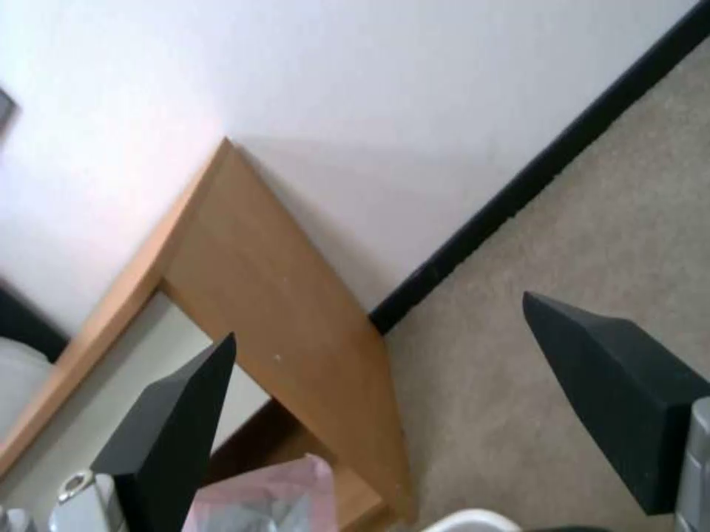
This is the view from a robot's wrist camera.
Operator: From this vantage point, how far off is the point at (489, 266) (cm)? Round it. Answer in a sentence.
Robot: The estimated depth of the point at (489, 266) from the camera is 68 centimetres.
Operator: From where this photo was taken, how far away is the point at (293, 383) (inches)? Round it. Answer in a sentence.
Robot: Seen from the camera, the point at (293, 383) lies at a depth of 17 inches.
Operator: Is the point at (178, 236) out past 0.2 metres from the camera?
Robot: yes
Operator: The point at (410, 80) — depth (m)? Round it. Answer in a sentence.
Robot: The depth of the point at (410, 80) is 0.60 metres.
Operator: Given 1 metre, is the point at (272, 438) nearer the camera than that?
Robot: yes
